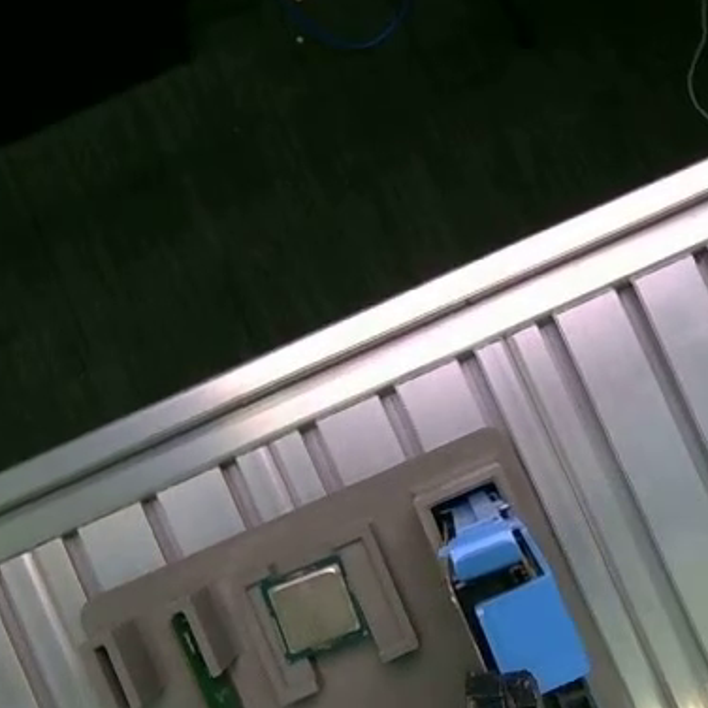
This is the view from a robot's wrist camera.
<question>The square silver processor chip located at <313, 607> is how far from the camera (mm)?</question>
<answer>316 millimetres</answer>
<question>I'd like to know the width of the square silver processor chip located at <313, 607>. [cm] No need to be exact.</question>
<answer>3 centimetres</answer>
